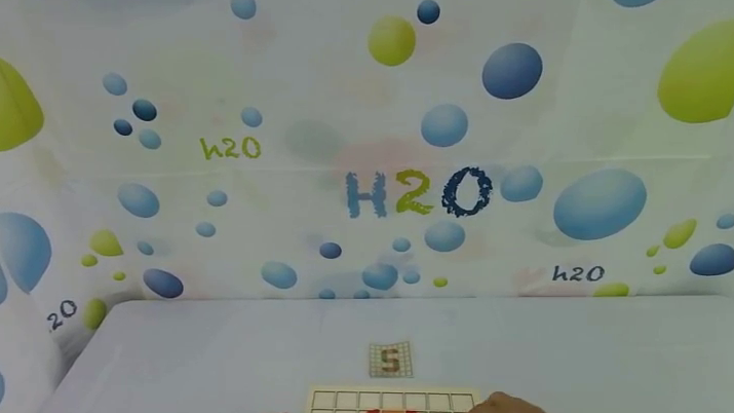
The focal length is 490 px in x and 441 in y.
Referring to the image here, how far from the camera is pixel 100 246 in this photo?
743mm

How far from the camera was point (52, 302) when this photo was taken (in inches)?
27.63

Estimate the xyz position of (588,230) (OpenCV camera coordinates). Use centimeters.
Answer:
(32.1, 4.0, 72.2)

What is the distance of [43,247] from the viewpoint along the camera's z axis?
681 mm

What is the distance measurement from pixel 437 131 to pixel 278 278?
35.4 centimetres

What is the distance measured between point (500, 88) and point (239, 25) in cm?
30.8

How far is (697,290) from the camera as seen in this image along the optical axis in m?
0.803

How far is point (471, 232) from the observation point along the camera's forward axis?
0.726m

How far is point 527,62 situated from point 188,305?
0.631 meters

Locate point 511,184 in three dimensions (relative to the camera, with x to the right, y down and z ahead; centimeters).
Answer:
(19.6, -3.3, 67.6)

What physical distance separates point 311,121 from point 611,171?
405mm

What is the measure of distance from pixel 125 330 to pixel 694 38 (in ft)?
2.821

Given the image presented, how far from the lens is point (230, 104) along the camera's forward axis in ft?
1.994

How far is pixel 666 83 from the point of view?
604 mm

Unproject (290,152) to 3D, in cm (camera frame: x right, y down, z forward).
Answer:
(-10.0, -7.8, 64.7)

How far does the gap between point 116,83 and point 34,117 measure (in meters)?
0.137

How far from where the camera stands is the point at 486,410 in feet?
1.562

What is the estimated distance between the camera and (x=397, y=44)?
1.847 feet
